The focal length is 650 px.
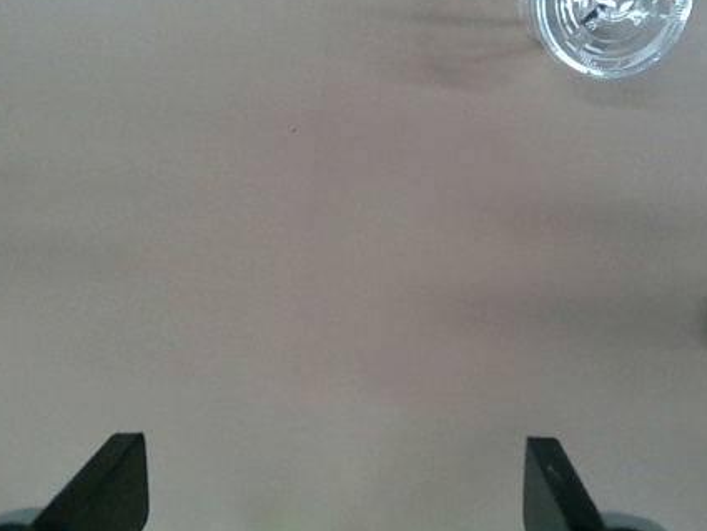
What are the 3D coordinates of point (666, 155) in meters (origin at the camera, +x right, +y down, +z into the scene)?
(0.280, -0.098, 0.555)

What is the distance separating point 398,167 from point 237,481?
0.370m

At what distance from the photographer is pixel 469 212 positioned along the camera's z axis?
0.579 metres

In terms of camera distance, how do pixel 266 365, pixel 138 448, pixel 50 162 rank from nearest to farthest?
pixel 138 448, pixel 50 162, pixel 266 365

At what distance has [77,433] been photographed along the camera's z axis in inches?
26.53

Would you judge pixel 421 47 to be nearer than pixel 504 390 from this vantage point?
Yes

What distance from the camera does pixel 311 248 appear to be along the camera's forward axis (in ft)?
1.956

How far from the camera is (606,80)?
1.752 ft

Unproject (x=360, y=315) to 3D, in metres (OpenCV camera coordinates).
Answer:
(0.007, 0.047, 0.618)

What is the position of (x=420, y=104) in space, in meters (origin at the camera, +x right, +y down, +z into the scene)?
(0.058, -0.140, 0.546)

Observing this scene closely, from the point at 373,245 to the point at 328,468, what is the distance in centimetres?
24.7

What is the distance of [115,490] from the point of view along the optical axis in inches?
5.47

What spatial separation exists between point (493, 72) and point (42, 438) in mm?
568

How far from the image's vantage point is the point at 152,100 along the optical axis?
55.2cm

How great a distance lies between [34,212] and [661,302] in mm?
589

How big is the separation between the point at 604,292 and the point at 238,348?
1.162 feet

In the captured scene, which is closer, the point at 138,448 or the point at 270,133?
the point at 138,448

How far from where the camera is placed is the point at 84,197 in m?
0.585

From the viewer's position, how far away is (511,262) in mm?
595

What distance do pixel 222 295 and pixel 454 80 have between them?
29.0 cm

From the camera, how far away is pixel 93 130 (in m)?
0.563

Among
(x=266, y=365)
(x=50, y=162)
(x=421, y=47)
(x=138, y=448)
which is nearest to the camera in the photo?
(x=138, y=448)

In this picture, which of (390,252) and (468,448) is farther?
(468,448)
